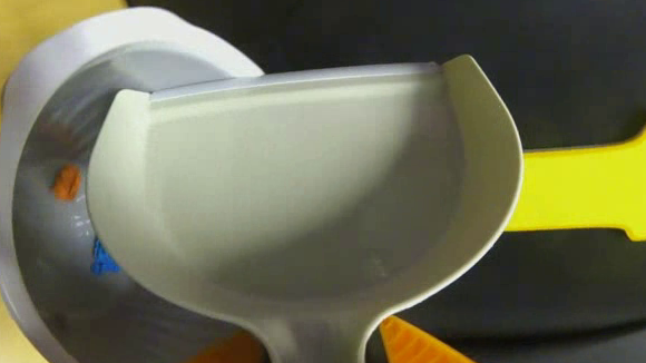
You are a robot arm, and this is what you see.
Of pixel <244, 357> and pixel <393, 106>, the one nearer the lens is pixel <244, 357>.
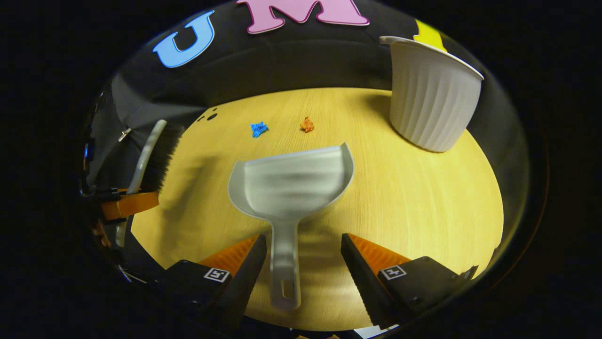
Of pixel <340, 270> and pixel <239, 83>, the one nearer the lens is pixel <340, 270>.
